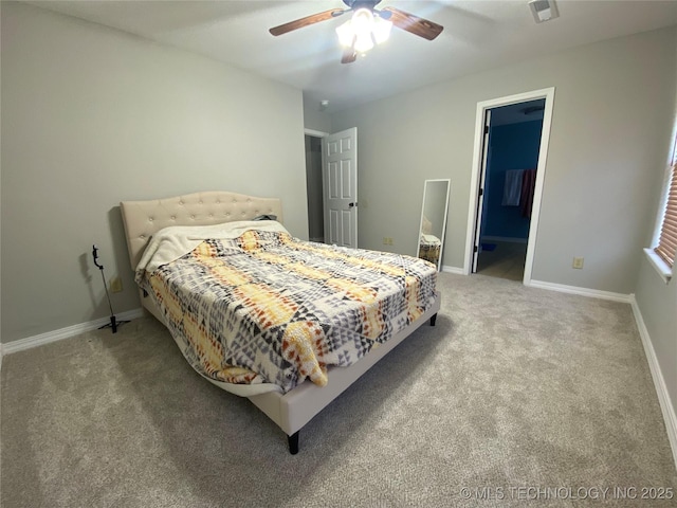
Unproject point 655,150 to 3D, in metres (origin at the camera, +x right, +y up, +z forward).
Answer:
(2.72, 0.88, 2.39)

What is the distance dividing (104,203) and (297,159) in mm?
2092

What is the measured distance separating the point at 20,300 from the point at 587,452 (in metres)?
3.50

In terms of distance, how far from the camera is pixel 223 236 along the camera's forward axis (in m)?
2.55

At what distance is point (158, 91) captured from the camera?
2.46 m

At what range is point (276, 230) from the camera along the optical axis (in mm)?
2939

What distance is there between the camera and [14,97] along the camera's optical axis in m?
1.89

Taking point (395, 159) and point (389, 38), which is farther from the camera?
point (395, 159)

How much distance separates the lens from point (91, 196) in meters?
2.23

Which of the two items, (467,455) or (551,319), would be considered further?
(551,319)

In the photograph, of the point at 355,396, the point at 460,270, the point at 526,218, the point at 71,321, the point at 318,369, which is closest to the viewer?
the point at 318,369

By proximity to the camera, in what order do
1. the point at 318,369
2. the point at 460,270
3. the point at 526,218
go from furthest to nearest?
1. the point at 526,218
2. the point at 460,270
3. the point at 318,369

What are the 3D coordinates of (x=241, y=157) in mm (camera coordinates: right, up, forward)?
(-1074, 1074, 3090)

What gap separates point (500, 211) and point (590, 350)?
4.64m

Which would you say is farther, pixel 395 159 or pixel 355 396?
pixel 395 159

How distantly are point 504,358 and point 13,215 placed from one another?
350cm

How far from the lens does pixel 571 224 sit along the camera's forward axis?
283cm

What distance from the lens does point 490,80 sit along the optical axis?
3082mm

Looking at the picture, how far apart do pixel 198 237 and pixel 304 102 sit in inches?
107

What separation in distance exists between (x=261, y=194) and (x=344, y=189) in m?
1.40

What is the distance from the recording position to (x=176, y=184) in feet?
8.72

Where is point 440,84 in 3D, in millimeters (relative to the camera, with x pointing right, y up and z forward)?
(1246, 2072, 3400)

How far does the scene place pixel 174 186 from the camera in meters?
2.65
